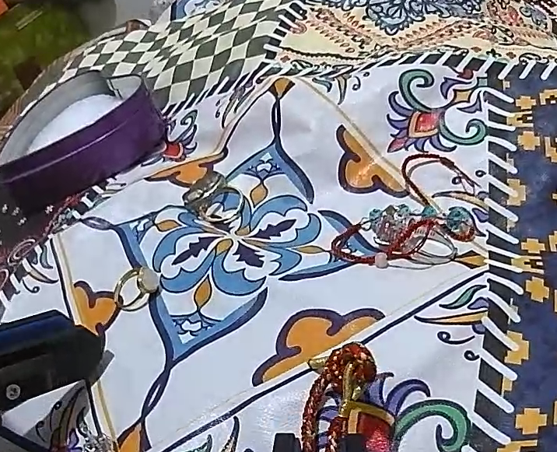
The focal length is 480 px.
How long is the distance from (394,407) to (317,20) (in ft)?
0.75

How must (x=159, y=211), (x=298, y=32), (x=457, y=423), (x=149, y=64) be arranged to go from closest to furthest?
(x=457, y=423), (x=159, y=211), (x=298, y=32), (x=149, y=64)

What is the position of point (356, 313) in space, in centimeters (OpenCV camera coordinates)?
(2.4, 2.7, 14.7)

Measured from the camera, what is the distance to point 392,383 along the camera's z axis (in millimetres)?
127

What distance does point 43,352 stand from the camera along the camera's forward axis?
0.14 metres

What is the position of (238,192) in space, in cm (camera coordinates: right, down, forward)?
(-1.8, -1.5, 21.3)

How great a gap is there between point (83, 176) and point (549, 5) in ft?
1.71

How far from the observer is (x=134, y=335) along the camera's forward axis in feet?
0.54

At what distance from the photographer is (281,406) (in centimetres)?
12.8

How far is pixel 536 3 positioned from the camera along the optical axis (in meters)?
0.46

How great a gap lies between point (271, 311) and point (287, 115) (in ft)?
0.34

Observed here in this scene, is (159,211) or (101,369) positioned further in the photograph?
(159,211)

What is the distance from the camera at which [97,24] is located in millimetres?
1643

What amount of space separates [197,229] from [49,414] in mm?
92

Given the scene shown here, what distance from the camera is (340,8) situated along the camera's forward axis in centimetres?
27.6

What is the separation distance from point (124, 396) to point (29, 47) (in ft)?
5.24

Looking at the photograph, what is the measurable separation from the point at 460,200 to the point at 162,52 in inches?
10.04

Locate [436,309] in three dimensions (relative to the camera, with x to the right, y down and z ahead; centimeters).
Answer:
(4.9, 2.5, 14.2)

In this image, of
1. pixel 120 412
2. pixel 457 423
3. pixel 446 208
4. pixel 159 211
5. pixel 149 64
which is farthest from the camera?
pixel 149 64

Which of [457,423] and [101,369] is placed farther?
[101,369]

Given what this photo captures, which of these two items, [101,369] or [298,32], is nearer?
[101,369]

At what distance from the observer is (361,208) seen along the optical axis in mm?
193

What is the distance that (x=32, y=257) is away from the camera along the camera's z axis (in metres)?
0.21
